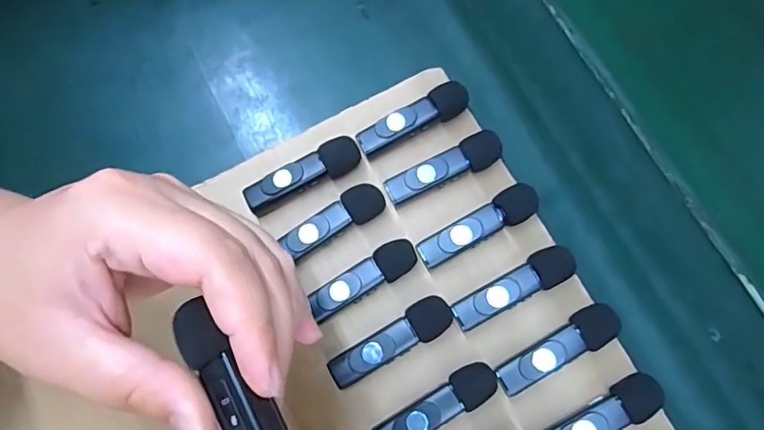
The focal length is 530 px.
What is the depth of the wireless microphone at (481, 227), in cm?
27.6
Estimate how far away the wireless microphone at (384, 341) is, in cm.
26.3
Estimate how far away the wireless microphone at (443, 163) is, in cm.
28.5
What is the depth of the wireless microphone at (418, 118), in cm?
29.2
